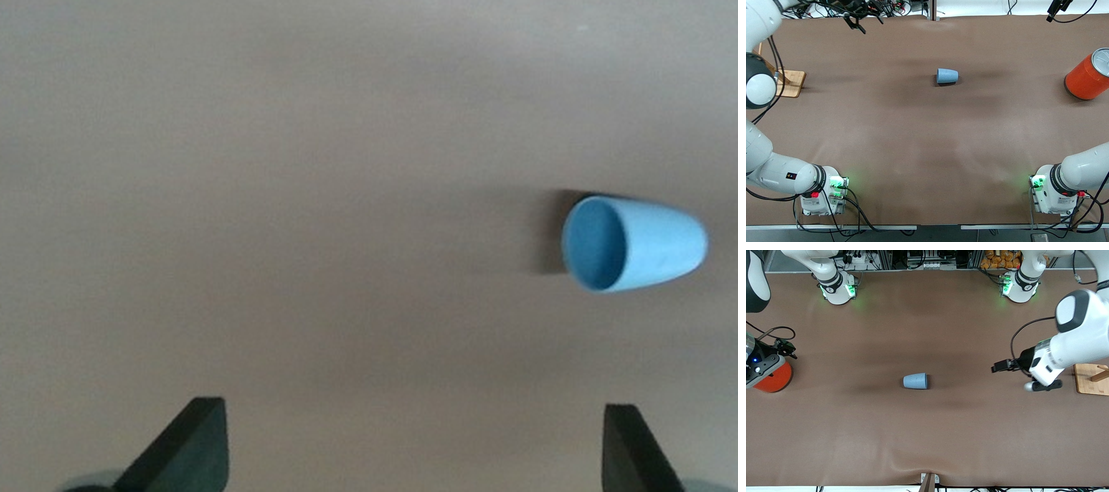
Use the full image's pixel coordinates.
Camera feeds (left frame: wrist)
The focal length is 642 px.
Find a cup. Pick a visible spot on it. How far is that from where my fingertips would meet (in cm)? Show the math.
Where the fingertips would meet: pixel (415, 438), depth ≈ 16.4 cm
Cup: pixel (632, 243), depth ≈ 48.4 cm
Forward = object depth − fingertip depth = 48.4 − 16.4 = 32.0 cm
Right of the fingertips ≈ 14.4 cm
Down from the fingertips ≈ -2.7 cm
Distance = √(forward² + right² + down²) = √(32.0² + 14.4² + (-2.7)²) = 35.2 cm
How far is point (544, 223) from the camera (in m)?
0.54
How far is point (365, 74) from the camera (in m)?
0.44
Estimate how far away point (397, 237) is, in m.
0.49
